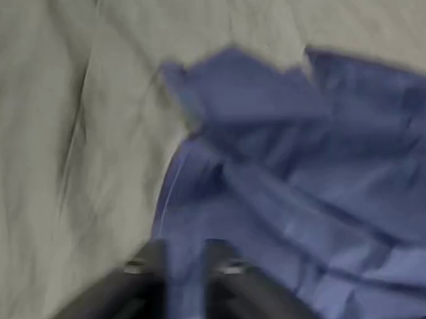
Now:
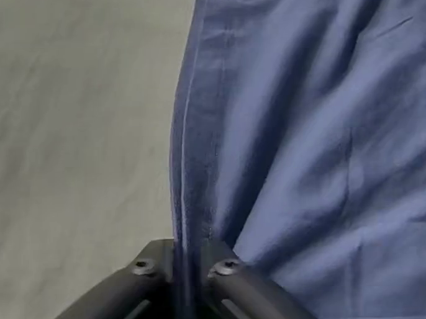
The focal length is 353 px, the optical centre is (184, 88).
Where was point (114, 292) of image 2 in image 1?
on the gripper
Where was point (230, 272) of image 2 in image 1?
on the gripper
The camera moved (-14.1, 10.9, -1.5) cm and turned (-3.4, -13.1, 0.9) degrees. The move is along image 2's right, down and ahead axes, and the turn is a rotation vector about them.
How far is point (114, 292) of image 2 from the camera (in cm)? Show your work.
In image 1: it moves with the camera, so can't triangulate
Estimated depth ≈ 7.5 cm
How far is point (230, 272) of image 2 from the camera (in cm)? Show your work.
In image 1: it moves with the camera, so can't triangulate
Estimated depth ≈ 8.4 cm
